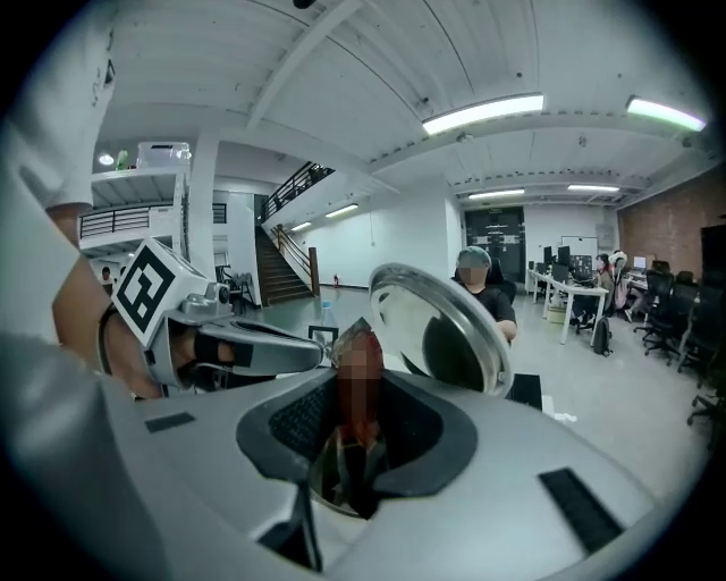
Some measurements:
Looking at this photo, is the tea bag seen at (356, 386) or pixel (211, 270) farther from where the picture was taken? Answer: Pixel (211, 270) is further.
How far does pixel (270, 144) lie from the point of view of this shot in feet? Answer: Somewhere near 5.1 feet.
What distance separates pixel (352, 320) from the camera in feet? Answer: That's 10.2 feet.
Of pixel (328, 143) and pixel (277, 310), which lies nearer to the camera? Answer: Pixel (328, 143) is closer.
